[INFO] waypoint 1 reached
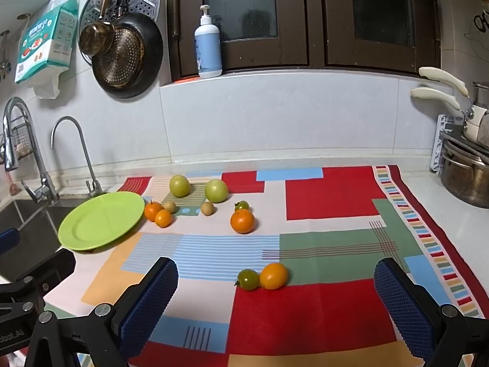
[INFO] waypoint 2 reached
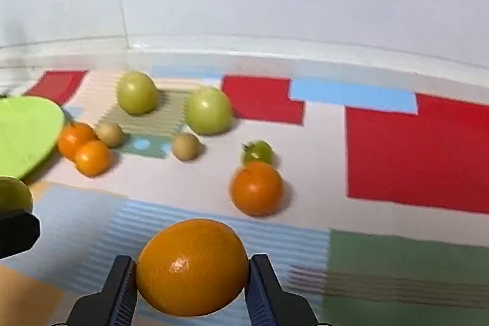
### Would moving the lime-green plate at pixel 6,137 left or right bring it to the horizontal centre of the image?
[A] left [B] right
B

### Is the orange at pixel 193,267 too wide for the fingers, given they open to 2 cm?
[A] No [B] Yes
B

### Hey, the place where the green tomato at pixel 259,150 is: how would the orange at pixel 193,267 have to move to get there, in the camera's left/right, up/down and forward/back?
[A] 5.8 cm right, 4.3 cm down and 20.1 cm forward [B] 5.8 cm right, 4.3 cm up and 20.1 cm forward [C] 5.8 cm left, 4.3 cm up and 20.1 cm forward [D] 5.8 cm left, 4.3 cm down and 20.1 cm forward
B

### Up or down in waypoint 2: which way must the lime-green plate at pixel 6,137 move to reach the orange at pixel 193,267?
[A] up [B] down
B

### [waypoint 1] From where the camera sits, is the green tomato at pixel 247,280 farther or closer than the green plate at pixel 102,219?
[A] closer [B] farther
A

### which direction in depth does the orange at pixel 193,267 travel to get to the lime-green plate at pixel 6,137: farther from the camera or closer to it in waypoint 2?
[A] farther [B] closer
A

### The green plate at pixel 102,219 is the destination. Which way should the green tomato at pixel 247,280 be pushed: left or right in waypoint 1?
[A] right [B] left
B

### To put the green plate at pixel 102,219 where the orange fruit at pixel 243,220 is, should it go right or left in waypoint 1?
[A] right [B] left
A

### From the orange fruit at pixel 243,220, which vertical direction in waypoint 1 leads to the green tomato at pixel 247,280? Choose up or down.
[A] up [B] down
B

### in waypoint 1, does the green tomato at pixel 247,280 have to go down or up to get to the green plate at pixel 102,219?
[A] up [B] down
A

